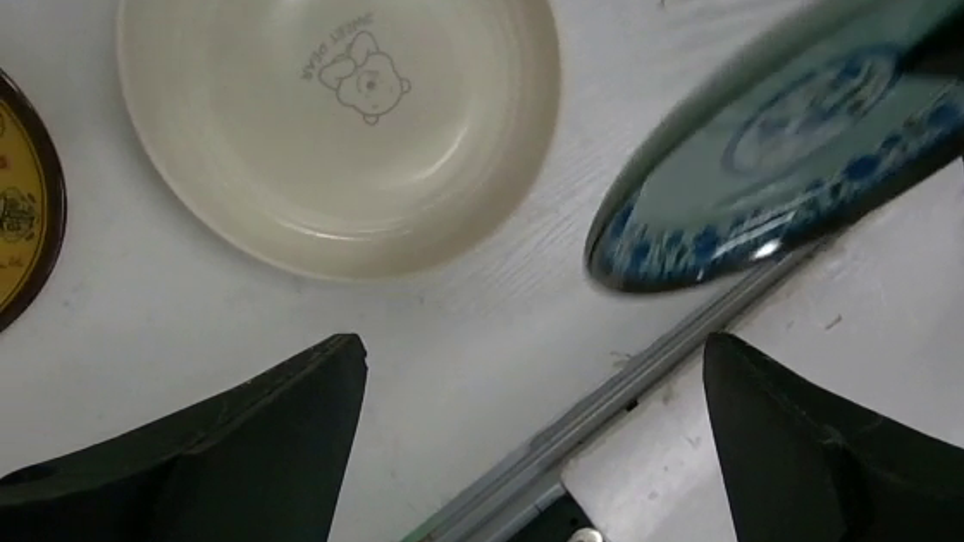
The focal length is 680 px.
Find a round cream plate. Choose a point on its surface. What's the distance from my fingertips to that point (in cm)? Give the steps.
Where the fingertips would meet: at (529, 348), depth ≈ 14.9 cm
Round cream plate: at (338, 40), depth ≈ 31.5 cm
Ahead = object depth - fingertip depth = 31.5 - 14.9 = 16.6 cm
Right of the fingertips ≈ -9.6 cm
Down from the fingertips ≈ -12.6 cm
Straight-line distance = √(ahead² + right² + down²) = √(16.6² + (-9.6)² + (-12.6)²) = 22.9 cm
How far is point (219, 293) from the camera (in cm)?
31.9
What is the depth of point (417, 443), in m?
0.381
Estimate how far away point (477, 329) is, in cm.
38.3
